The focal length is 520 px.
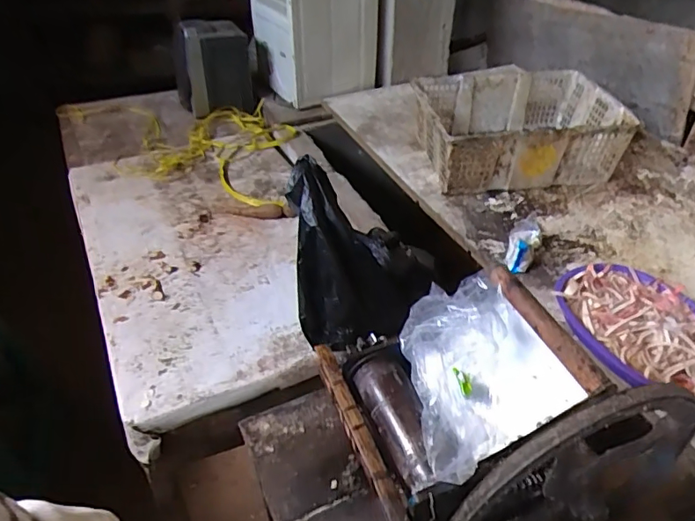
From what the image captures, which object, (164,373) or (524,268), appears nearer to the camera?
(164,373)

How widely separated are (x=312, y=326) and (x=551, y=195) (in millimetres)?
699

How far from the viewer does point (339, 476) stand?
0.71 meters

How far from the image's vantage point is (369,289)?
2.774 feet

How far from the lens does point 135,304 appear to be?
0.99 metres

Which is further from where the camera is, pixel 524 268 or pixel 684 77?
pixel 684 77

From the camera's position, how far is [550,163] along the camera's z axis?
3.978 ft

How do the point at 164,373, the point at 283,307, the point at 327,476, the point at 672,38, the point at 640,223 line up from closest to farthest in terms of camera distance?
the point at 327,476 → the point at 164,373 → the point at 283,307 → the point at 640,223 → the point at 672,38

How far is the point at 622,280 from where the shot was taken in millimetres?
898

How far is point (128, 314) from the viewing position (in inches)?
38.33

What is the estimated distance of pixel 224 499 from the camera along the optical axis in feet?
4.43

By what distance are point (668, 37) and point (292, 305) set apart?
1.21 m

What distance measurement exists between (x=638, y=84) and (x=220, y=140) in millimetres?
1228

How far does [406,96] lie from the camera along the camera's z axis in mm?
1658

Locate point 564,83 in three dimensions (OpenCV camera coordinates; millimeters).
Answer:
(595, -487, 1416)

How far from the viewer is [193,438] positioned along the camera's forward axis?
2.796ft

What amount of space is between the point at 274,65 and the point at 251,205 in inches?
25.73

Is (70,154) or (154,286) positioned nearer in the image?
(154,286)

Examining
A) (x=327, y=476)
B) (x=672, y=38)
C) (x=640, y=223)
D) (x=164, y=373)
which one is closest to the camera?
(x=327, y=476)

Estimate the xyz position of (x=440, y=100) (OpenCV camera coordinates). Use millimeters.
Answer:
(248, -427, 1377)

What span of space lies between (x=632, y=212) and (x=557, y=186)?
177 millimetres

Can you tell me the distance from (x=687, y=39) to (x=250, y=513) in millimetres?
1650

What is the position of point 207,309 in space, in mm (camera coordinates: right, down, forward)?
(-271, 94, 996)
